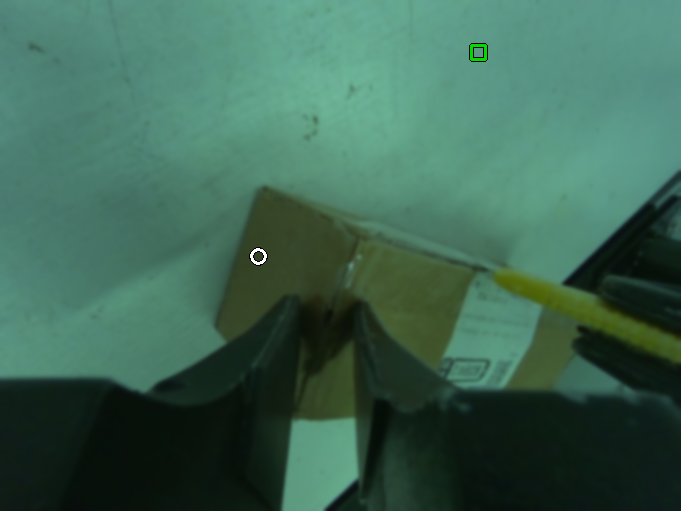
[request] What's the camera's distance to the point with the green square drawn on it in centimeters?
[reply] 23.0 cm.
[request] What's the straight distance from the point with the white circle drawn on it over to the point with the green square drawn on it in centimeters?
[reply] 16.7 cm.
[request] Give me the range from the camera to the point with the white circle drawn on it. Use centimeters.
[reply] 17.8 cm.
